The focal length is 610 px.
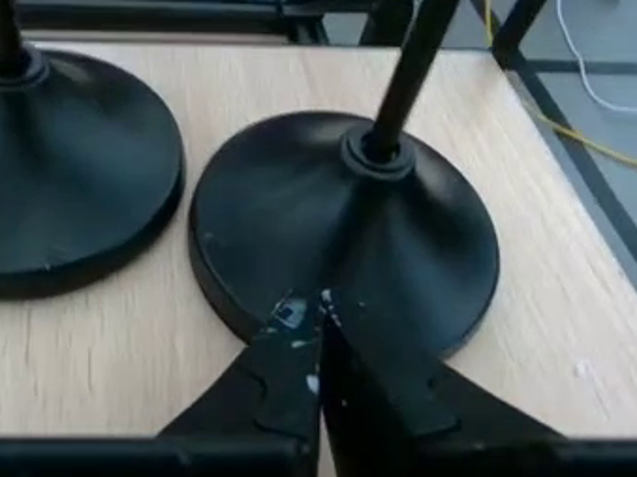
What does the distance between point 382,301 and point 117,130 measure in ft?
0.211

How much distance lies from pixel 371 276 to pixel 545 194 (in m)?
0.063

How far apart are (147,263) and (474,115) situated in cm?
10.0

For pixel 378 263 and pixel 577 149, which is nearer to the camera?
pixel 378 263

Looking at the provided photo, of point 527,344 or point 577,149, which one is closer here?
point 527,344

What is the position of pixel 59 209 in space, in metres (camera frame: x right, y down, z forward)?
(-0.049, -0.005, 0.110)

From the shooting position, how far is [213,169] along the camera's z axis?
5.04 inches

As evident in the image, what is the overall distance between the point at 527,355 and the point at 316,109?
7.6 centimetres

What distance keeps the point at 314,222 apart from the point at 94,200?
4.4 centimetres

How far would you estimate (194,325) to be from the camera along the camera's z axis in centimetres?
11.4

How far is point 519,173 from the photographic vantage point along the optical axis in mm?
161

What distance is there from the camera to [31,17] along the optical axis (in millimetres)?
367

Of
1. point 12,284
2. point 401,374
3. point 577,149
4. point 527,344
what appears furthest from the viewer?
point 577,149

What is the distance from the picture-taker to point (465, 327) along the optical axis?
0.123m

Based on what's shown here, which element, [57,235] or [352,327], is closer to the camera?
[352,327]

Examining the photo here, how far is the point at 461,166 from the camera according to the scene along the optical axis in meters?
0.157

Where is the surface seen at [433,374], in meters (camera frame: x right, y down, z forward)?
(0.013, 0.016, 0.074)

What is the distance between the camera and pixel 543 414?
0.121 m

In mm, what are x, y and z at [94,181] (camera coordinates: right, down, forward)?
(-44, -11, 115)

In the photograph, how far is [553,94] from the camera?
197.7 centimetres

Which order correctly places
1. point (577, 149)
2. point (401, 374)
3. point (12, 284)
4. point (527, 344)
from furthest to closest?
point (577, 149)
point (527, 344)
point (12, 284)
point (401, 374)

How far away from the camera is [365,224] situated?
4.88 inches

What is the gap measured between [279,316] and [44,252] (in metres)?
0.047
